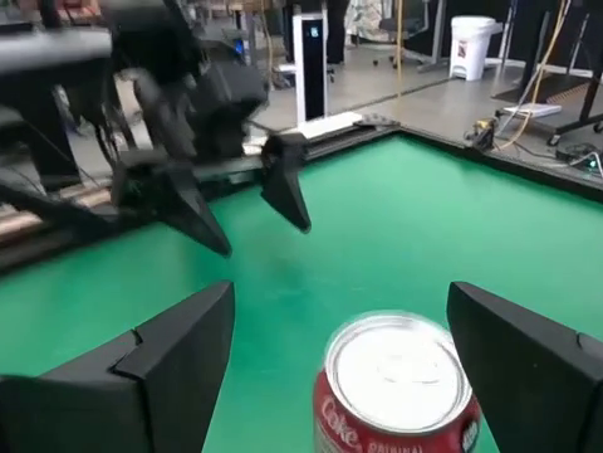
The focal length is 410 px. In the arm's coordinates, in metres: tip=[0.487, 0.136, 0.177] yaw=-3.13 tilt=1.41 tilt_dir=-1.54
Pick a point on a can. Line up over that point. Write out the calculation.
Can: at (395, 402)
Where the gripper would land: (355, 433)
Gap right in the image ≈ 0.015 m
Gap up in the image ≈ 0.010 m
Image right, in the arm's axes = (cos(yaw), sin(yaw)) = (cos(-3.13), sin(-3.13)) = (-1.000, -0.012)
Image up, in the arm's axes = (-sin(yaw), cos(yaw)) = (0.012, -1.000)
Move = gap right × image right + gap up × image up = 0.015 × (-1.000, -0.012) + 0.010 × (0.012, -1.000) = (-0.015, -0.010) m
Target = tip + move = (0.487, 0.136) + (-0.015, -0.010) = (0.472, 0.126) m
Length of the move = √((-0.015)² + (-0.010)²) = 0.018 m
Lined up to begin with (within 0.02 m)? 0.018 < 0.02, so yes
